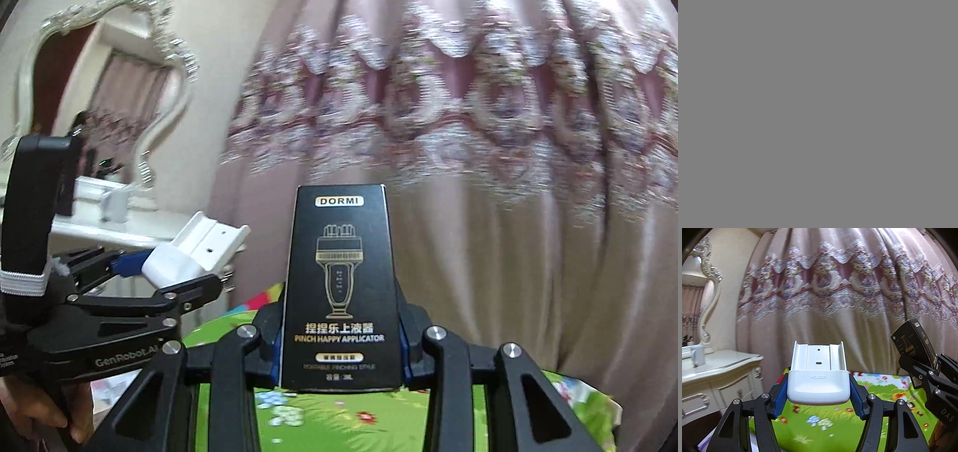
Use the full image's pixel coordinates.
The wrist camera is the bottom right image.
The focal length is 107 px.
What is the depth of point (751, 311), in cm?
67.3
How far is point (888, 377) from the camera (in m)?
0.643
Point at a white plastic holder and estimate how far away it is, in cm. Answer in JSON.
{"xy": [818, 383], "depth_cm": 10.0}
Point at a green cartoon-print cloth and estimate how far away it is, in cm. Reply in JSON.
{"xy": [837, 426], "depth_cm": 30.8}
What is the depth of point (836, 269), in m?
0.575
